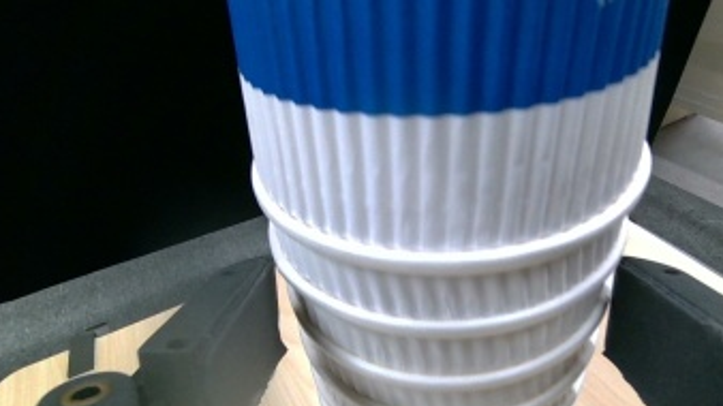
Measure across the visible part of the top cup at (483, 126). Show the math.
True span ≈ 5.0 cm
Opposite edges: (249, 126), (644, 126)
Span in pixels = 644 − 249 = 395 px
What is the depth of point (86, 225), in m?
1.21
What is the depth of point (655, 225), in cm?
145.5
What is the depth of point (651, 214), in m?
1.50
